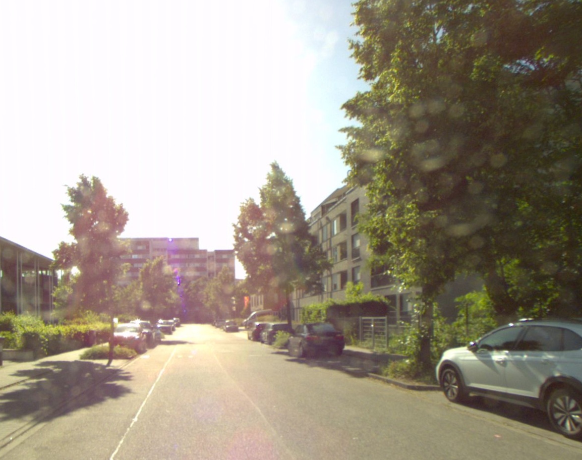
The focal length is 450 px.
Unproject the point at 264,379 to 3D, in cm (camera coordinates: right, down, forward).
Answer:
(-79, 421, 1249)

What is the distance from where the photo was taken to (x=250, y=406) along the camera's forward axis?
27.4 feet

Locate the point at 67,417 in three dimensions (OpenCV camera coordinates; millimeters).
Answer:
(-3920, 3212, 6868)

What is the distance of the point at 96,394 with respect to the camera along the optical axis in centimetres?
930

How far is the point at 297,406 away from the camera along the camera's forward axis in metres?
8.58

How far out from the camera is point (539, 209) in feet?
31.5

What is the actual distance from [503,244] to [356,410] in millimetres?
4488

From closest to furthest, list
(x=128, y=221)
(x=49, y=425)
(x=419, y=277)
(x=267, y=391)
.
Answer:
(x=49, y=425) < (x=419, y=277) < (x=267, y=391) < (x=128, y=221)

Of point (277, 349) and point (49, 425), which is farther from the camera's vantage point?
point (277, 349)

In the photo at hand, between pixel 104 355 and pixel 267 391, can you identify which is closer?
pixel 267 391

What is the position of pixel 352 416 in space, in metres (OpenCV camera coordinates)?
(1.04, 3.28, 7.97)

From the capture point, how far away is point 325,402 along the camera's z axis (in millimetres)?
9165

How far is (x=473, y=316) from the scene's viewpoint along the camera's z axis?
15.7 metres

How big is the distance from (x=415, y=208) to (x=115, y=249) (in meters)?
13.1

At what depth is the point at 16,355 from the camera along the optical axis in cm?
1557

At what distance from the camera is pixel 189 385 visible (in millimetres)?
10791

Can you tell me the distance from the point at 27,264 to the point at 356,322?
29.0 meters

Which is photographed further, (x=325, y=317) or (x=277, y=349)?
(x=325, y=317)

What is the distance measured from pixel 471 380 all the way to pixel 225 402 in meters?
4.44

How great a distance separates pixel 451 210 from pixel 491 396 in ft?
14.2

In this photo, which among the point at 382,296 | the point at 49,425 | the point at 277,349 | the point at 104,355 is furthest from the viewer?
the point at 382,296

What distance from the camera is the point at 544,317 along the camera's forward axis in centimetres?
1399

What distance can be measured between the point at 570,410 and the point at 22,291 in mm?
33348
